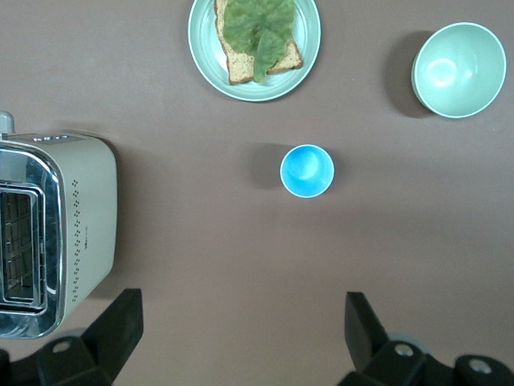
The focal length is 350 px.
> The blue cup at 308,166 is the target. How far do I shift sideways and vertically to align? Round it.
0.08 meters right and 0.05 meters up
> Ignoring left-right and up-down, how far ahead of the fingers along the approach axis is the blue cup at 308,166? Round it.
about 0.42 meters
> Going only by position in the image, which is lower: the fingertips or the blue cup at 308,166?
the fingertips
